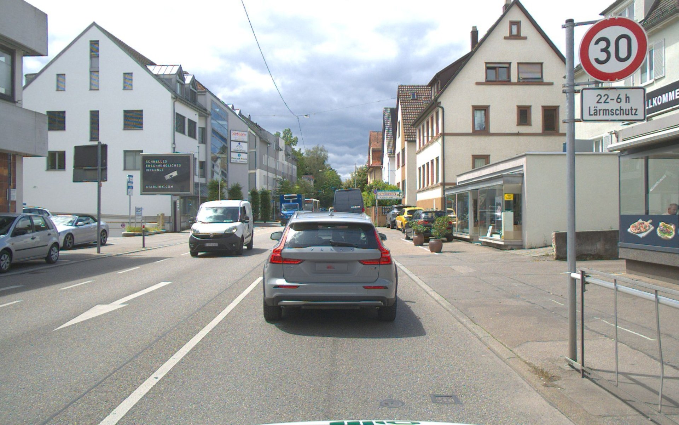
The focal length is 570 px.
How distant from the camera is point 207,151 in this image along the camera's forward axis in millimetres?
57145

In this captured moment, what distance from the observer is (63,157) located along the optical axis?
53.3 m

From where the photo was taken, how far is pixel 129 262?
58.0 feet

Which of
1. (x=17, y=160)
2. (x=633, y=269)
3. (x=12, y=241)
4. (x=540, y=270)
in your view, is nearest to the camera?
(x=633, y=269)

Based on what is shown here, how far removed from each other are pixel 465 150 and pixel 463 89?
11.7ft

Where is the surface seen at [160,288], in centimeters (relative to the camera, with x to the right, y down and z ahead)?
(-362, 149, 1120)

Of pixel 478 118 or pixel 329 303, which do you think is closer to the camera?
pixel 329 303

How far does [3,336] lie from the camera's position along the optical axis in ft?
23.0

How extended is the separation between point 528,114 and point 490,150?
10.4 feet

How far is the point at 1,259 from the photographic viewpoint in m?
14.4

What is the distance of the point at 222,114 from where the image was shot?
63357 mm

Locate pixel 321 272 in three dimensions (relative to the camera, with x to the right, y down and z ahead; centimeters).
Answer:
(-30, 77, 726)

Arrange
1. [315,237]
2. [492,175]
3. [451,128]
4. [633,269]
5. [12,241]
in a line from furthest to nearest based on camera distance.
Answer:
[451,128] → [492,175] → [12,241] → [633,269] → [315,237]

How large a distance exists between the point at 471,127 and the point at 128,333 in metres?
30.1

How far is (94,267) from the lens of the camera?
16264mm

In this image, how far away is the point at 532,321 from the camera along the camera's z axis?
7.79 metres

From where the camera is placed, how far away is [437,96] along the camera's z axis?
119 ft

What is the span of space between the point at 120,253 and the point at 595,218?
1711 centimetres

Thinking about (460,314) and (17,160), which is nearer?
(460,314)

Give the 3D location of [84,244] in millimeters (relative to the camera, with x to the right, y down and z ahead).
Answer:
(-11050, 1412, 24221)

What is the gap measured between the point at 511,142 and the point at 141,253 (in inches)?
892

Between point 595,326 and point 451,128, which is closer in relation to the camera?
point 595,326

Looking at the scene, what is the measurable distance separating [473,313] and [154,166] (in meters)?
36.3
